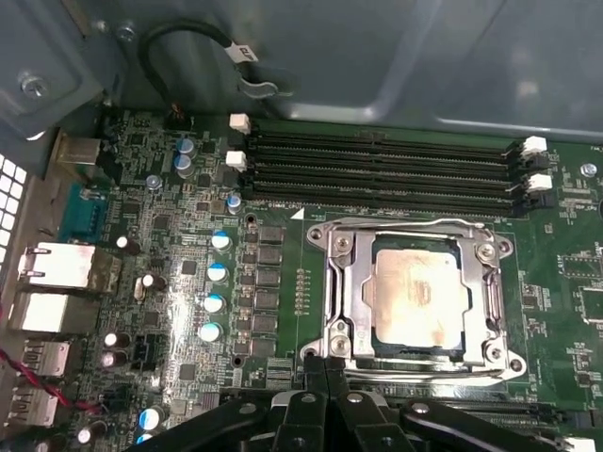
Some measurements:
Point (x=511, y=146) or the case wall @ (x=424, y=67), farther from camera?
point (x=511, y=146)
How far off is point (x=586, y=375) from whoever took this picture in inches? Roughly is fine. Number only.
7
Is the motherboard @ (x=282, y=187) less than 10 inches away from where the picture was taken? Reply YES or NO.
YES.
